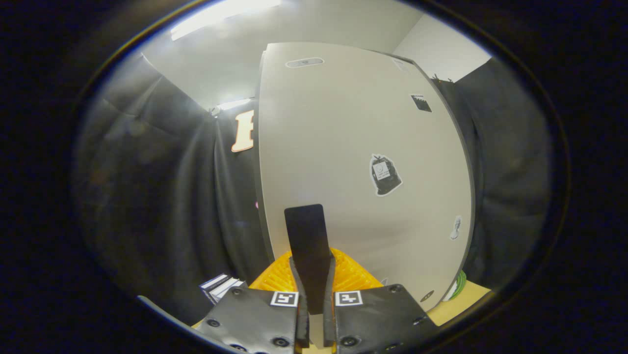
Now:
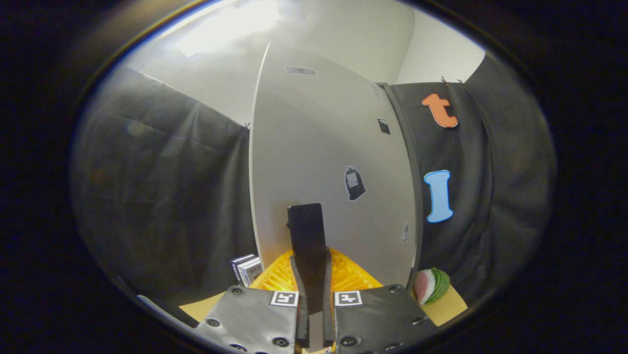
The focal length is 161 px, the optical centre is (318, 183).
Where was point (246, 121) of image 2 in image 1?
[211, 106]
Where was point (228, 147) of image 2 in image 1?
[187, 134]
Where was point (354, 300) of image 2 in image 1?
on the gripper
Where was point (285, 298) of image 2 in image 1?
on the gripper
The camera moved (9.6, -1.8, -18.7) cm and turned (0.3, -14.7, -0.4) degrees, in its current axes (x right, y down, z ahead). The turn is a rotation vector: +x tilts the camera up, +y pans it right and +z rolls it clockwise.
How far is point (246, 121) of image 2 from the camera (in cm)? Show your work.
In image 1: (211, 106)
Lens distortion: too large to triangulate
Estimated depth: about 116.0 cm
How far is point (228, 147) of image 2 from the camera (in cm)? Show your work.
In image 1: (187, 134)
Lens distortion: too large to triangulate
Estimated depth: about 93.0 cm
